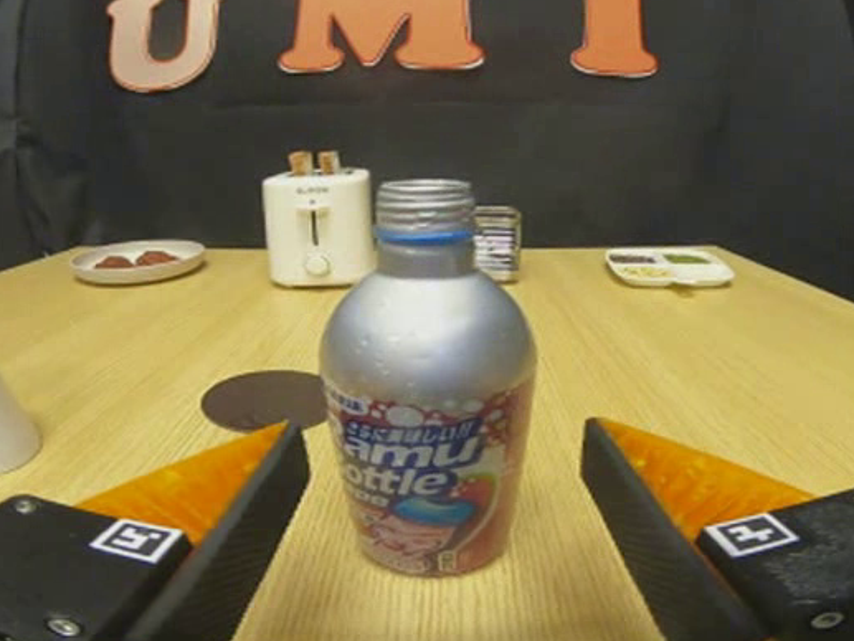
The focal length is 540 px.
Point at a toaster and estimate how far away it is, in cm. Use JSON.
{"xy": [317, 225], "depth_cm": 61.0}
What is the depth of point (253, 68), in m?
0.849
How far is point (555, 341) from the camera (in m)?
0.487
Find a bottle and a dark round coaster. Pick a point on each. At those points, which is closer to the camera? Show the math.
Bottle: at (428, 382), depth ≈ 15.1 cm
Dark round coaster: at (261, 398), depth ≈ 37.0 cm
Comparison: 15.1 < 37.0
Closer to the camera: bottle
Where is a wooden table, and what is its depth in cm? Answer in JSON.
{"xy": [810, 374], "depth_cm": 35.5}
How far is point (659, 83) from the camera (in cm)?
82.6
